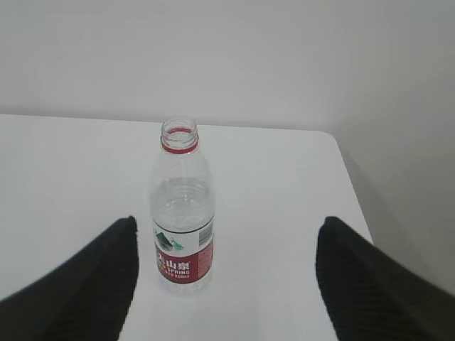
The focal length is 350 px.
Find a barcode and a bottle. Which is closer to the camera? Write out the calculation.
Barcode: at (206, 234), depth ≈ 34.3 cm
Bottle: at (182, 195), depth ≈ 30.9 cm
Compare the depths: 30.9 < 34.3
Answer: bottle
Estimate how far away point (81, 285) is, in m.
0.08
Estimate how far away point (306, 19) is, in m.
0.54
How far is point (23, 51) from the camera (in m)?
0.59
